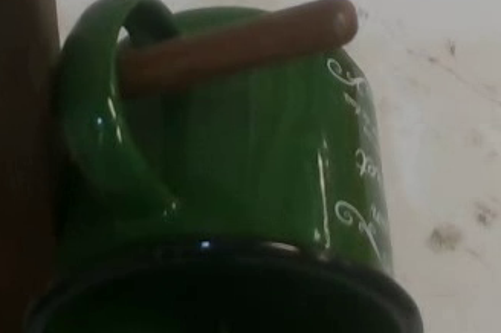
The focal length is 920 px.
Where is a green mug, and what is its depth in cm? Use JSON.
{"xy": [223, 199], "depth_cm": 18.8}
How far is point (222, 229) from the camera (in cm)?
18.3
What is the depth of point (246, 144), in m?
0.198
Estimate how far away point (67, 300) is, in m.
0.198
